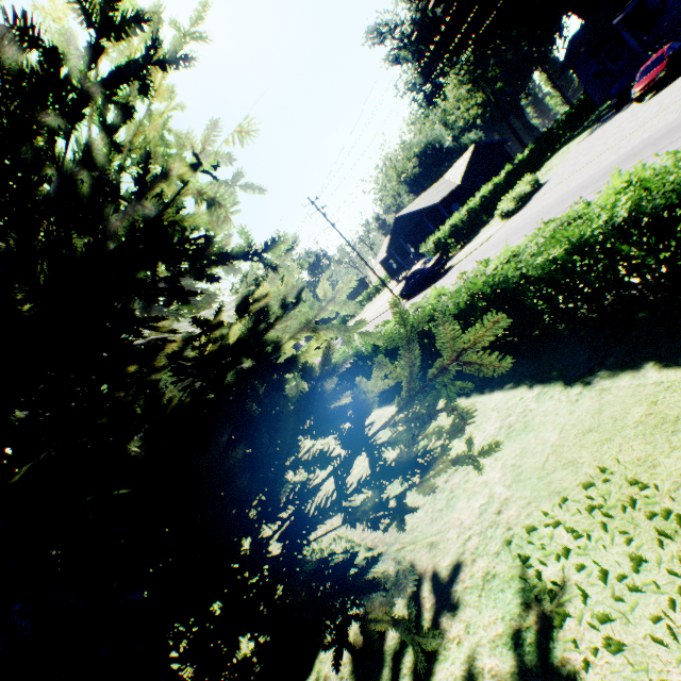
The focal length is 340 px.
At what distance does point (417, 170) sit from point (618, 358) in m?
72.7

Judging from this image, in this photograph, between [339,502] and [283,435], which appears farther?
[283,435]

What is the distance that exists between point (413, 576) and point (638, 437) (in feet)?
9.21

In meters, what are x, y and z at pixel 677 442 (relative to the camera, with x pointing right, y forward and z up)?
(3.22, 3.25, -0.97)

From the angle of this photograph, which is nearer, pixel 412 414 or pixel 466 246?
pixel 412 414

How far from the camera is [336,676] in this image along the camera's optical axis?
394 centimetres

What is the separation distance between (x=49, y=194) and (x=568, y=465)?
5995 millimetres

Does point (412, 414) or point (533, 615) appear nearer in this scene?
point (412, 414)

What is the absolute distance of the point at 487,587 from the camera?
3.47 m

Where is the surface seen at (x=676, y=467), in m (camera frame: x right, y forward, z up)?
(3.04, 3.08, -1.15)

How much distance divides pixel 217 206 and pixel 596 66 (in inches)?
1617

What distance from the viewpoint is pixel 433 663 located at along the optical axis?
3.26m

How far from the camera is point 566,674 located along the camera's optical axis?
2508mm

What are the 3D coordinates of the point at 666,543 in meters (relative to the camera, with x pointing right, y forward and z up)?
(2.58, 2.70, -1.60)

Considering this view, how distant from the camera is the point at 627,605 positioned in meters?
2.56

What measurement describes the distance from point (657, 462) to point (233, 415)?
186 inches

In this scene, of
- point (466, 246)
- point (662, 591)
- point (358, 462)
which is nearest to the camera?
point (662, 591)

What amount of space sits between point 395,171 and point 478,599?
73622 millimetres

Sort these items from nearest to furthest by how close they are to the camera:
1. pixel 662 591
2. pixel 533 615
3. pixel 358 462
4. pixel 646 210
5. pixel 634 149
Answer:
pixel 662 591 < pixel 533 615 < pixel 646 210 < pixel 358 462 < pixel 634 149

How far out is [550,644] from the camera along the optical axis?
2719 mm

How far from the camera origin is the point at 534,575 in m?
3.15

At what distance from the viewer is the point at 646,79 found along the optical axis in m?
19.7

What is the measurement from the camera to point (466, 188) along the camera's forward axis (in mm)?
37562
